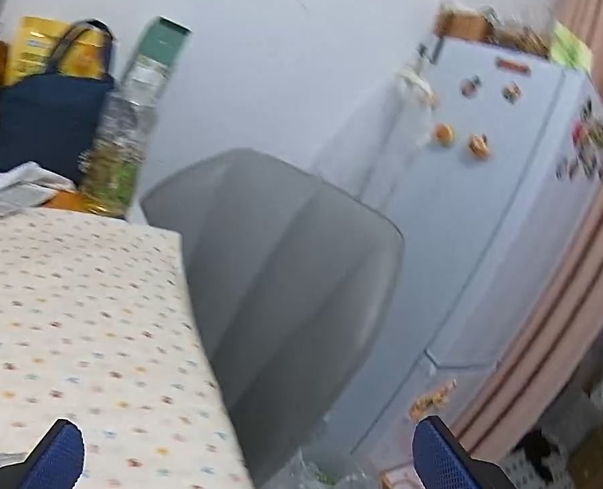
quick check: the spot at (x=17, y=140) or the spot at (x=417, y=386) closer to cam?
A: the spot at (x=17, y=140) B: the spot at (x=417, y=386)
A: the spot at (x=17, y=140)
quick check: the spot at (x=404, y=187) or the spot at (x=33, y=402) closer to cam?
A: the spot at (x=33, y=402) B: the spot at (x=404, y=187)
A: the spot at (x=33, y=402)
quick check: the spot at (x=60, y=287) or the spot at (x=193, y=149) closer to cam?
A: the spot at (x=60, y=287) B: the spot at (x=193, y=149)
A: the spot at (x=60, y=287)
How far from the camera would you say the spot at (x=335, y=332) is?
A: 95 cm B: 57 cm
B: 57 cm
